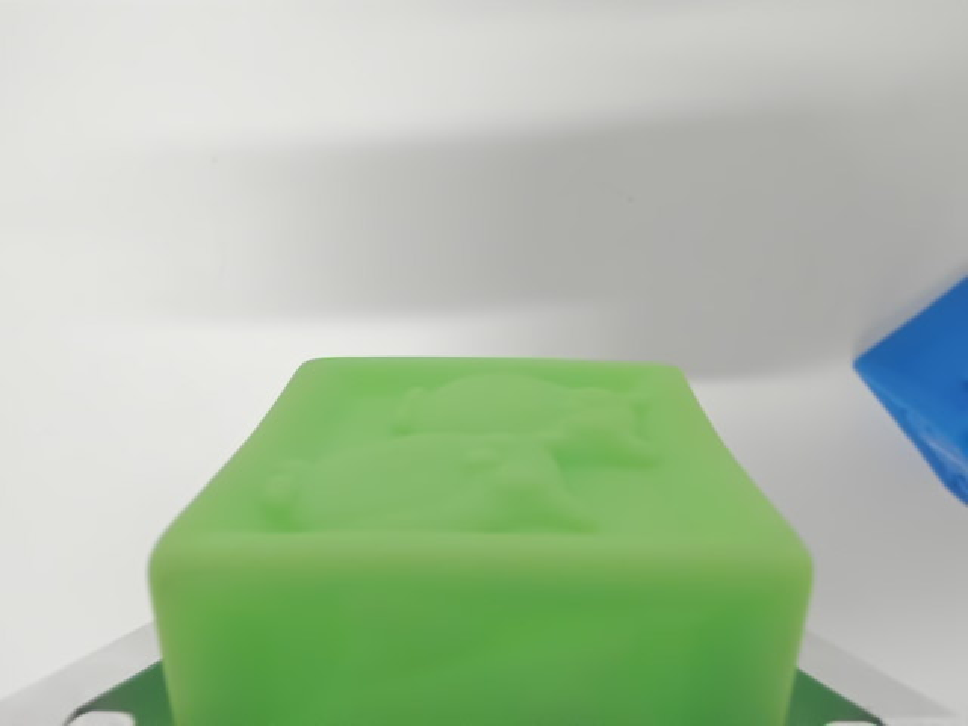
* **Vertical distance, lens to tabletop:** 211 millimetres
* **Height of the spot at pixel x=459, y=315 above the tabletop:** 0 millimetres
